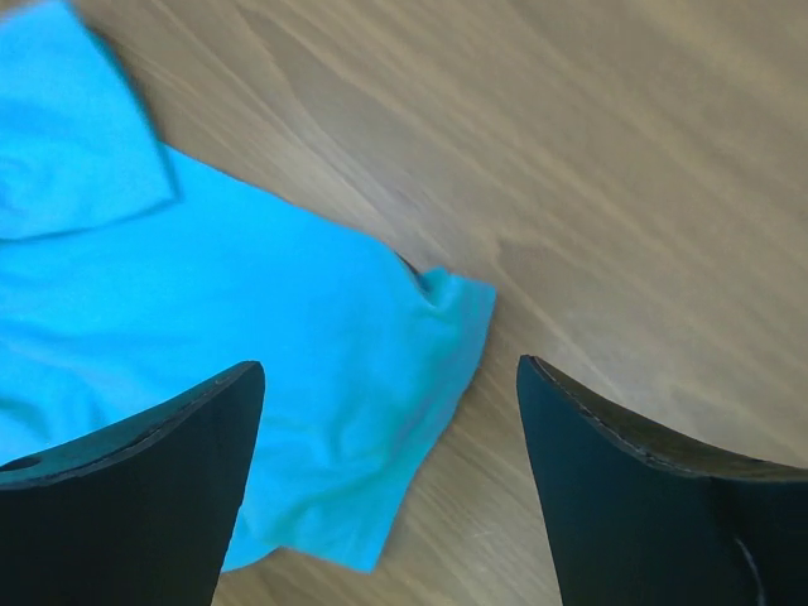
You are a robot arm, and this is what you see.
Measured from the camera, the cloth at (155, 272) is 26.8 centimetres away.
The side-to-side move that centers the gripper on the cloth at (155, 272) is 13.0 centimetres left.
